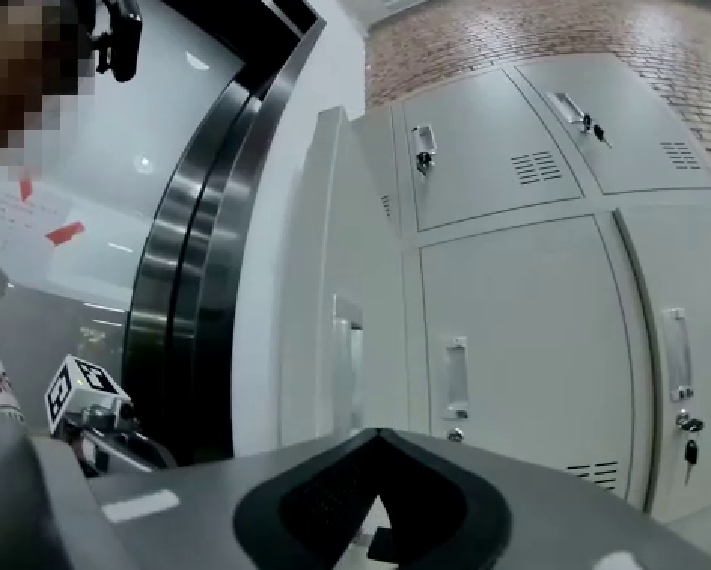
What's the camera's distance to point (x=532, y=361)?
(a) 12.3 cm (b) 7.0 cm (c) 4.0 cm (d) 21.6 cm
(d) 21.6 cm

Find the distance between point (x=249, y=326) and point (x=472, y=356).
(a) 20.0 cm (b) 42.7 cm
(b) 42.7 cm

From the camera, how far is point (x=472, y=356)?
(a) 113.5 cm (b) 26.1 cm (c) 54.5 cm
(b) 26.1 cm

